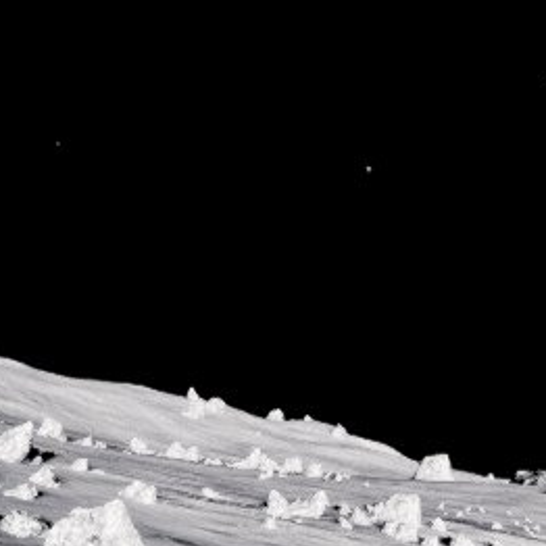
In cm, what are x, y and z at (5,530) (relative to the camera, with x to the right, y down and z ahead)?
(-467, 459, 1143)

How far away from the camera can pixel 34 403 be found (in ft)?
253

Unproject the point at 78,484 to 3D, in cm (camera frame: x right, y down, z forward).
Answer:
(-581, 649, 1962)

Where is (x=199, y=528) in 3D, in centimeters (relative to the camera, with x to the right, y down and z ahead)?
(-186, 660, 1647)

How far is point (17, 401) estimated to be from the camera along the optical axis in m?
75.3

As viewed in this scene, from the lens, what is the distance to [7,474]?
18.4m

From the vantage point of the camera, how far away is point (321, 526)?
20805 mm

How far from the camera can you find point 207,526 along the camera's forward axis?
17.1 meters

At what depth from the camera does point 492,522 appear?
1175 inches

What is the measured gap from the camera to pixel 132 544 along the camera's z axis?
32.1ft

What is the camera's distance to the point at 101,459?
28.4 meters

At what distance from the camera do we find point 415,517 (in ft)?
79.9
